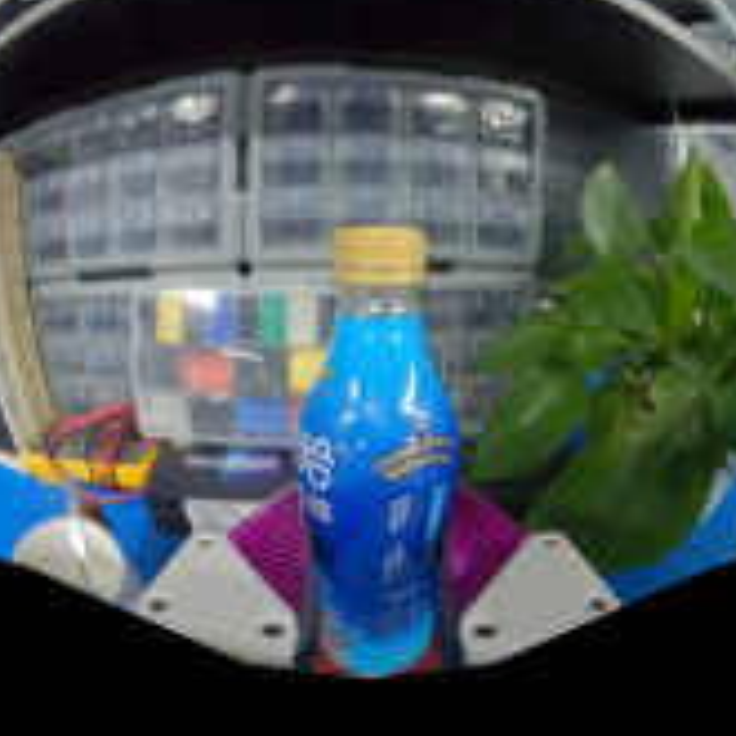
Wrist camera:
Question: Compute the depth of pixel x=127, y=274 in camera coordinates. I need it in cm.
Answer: I'd say 31.9 cm.

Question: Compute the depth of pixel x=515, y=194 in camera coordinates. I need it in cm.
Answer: I'd say 31.8 cm.

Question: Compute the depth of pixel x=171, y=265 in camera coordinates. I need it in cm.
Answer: I'd say 32.0 cm.

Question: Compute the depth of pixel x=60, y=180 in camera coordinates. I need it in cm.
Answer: I'd say 27.1 cm.

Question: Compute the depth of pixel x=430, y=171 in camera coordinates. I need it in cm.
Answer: I'd say 31.0 cm.

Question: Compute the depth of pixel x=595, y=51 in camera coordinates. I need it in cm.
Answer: I'd say 25.7 cm.

